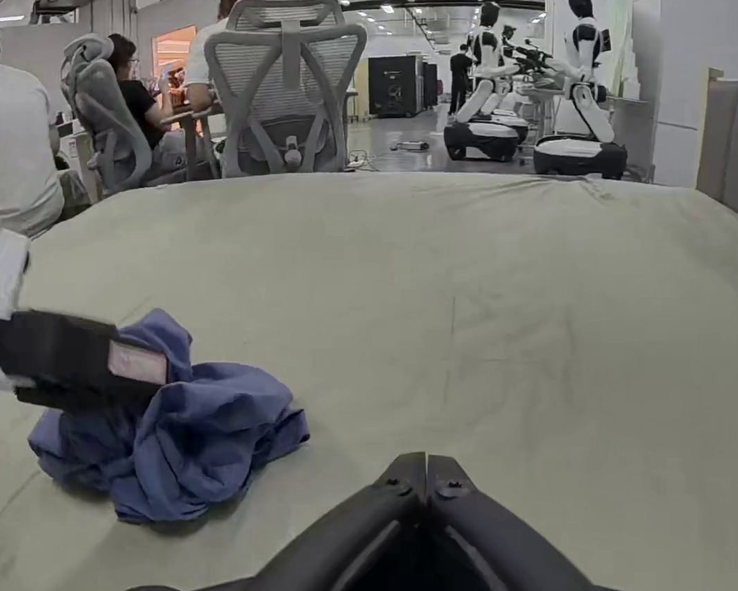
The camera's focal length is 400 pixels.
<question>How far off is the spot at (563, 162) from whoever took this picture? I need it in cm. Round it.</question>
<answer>247 cm</answer>
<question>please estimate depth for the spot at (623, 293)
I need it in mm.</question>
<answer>433 mm</answer>
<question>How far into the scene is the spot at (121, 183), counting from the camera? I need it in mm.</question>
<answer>1448 mm</answer>
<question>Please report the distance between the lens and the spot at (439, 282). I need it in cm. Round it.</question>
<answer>50 cm</answer>
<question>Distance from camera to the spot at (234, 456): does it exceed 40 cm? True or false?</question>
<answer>False</answer>
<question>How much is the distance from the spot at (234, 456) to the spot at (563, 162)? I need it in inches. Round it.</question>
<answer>112 in</answer>
